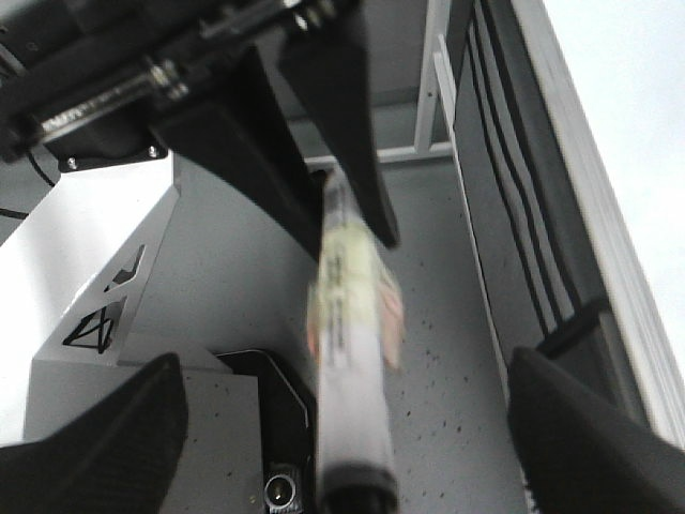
**Question:** The surface at (x=184, y=292) vs the surface at (x=643, y=410): is the first one nearer the camera? Reply YES or NO.
**Answer:** NO.

**Question:** Taking 7 cm as the threshold, is the surface at (x=217, y=120) beyond it from the camera? Reply YES or NO.
**Answer:** YES.

**Question:** Is the surface at (x=346, y=417) more distant from the camera than 4 cm? Reply YES or NO.
**Answer:** YES.

**Question:** How far from the camera would you say the surface at (x=425, y=217) is in cm?
**Answer:** Approximately 123.4 cm.

**Question:** camera to the surface at (x=200, y=479) distance pls
Use cm.
**Answer:** Approximately 65.5 cm.

